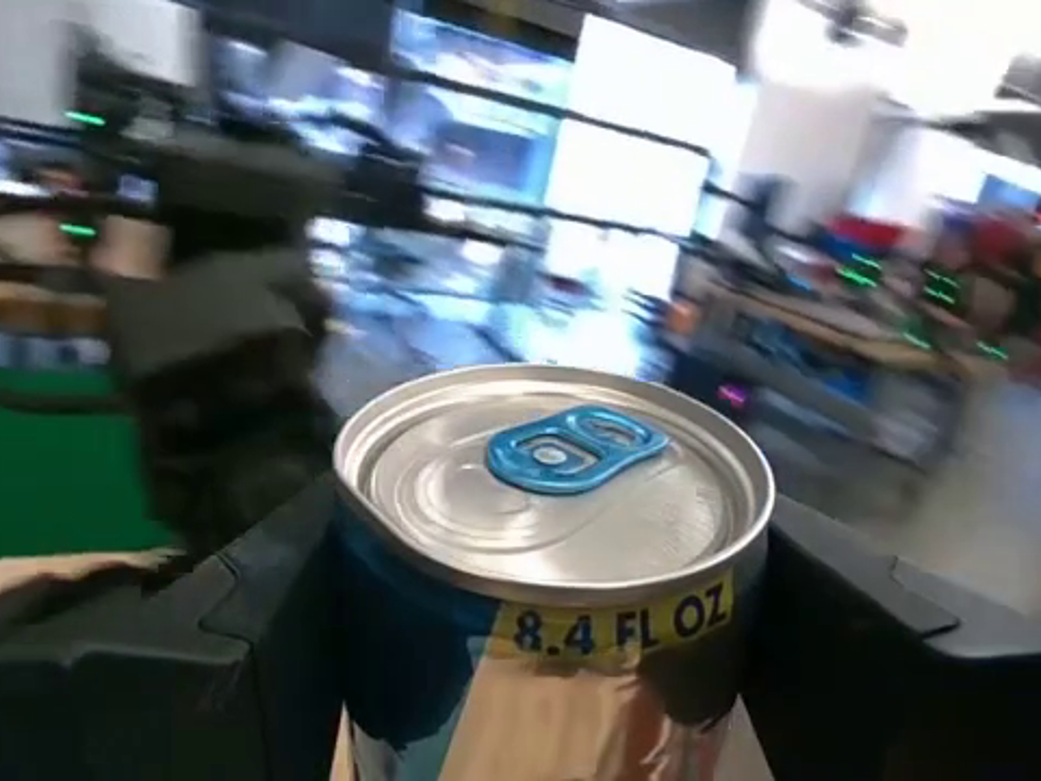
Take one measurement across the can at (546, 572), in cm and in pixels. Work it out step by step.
Real size ≈ 4.6 cm
Edge pixels: (339, 572), (760, 572)
Size in pixels = 760 - 339 = 421 px
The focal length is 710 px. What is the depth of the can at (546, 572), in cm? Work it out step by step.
Depth = focal length · real size / size in pixels = 710 · 4.6 / 421 = 7.8 cm
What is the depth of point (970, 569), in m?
2.971
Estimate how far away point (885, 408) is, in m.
3.214
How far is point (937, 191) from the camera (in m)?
4.030
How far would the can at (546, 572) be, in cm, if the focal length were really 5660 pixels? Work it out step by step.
Depth = focal length · real size / size in pixels = 5660 · 4.6 / 421 = 61.8 cm
